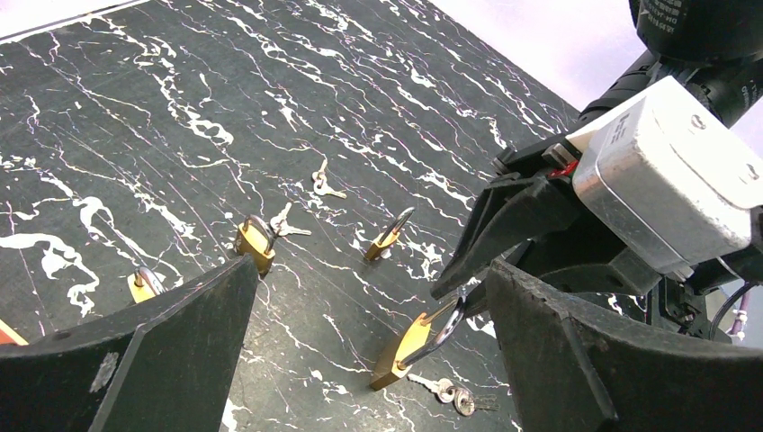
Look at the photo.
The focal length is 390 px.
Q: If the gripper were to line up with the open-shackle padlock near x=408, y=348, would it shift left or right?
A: Right
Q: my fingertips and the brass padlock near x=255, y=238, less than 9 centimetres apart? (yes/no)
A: No
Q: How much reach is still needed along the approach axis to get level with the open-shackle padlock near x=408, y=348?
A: 2.8 centimetres
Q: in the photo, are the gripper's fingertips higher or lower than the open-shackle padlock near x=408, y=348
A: Higher
